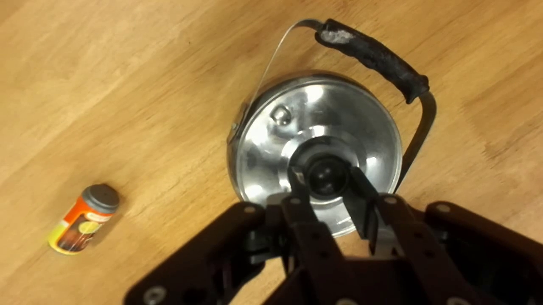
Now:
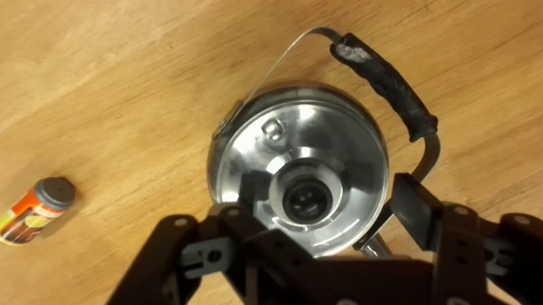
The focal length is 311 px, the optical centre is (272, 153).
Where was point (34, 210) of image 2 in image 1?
[86, 216]
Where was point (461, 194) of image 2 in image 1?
[480, 139]
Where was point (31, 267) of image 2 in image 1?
[85, 277]
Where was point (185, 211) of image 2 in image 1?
[223, 198]
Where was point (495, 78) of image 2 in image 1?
[495, 22]
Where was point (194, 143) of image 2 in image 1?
[223, 131]
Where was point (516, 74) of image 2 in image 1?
[513, 16]
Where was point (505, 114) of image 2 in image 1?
[509, 56]
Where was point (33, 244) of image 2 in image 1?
[85, 252]
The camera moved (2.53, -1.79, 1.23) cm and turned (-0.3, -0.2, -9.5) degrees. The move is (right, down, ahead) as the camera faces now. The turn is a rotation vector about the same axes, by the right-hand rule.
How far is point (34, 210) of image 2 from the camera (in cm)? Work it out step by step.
In image 1: (86, 216)
Lens distortion: small
Corrected for the turn = (86, 216) rotated by (0.3, 0.2, 9.5) degrees = (80, 183)
Parallax in x = 80 − 34 = 46 px
Pixels from centre = 80 − 272 = -192 px
Depth = (focal length × move right − pixels from centre × move ahead) / parallax = (311 × 2.53 − (-192) × 1.23) / 46 = (786.83 − (-236.16)) / 46 = 1022.99 / 46 = 22.2 cm
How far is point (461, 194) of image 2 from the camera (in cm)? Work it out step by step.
In image 1: (480, 139)
Lens distortion: small
Corrected for the turn = (480, 139) rotated by (0.3, 0.2, 9.5) degrees = (481, 172)
Parallax in y = 172 − 194 = -22 px
Pixels from centre = 172 − 153 = 19 px
Depth = (focal length × move down − pixels from centre × move ahead) / parallax = (311 × (-1.79) − 19 × 1.23) / (-22) = (-556.69 − 23.37) / (-22) = -580.06 / (-22) = 26.4 cm
